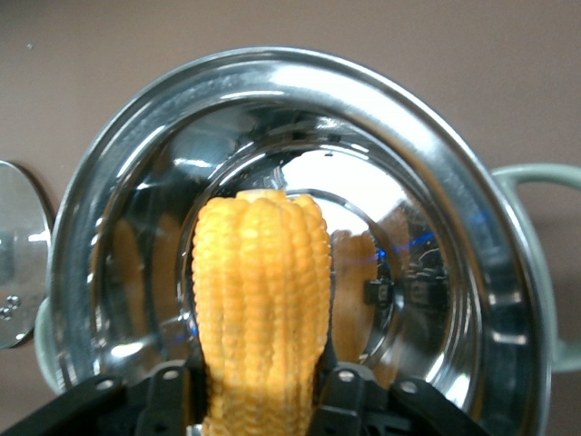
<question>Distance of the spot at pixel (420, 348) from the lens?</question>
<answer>0.188 m.</answer>
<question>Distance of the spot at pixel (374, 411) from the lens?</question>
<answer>0.104 m.</answer>
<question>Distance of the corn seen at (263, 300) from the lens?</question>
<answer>0.116 m.</answer>
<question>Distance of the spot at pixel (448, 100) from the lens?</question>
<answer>0.244 m.</answer>
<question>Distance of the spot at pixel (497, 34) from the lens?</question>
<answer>0.232 m.</answer>
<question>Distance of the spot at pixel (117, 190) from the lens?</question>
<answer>0.181 m.</answer>
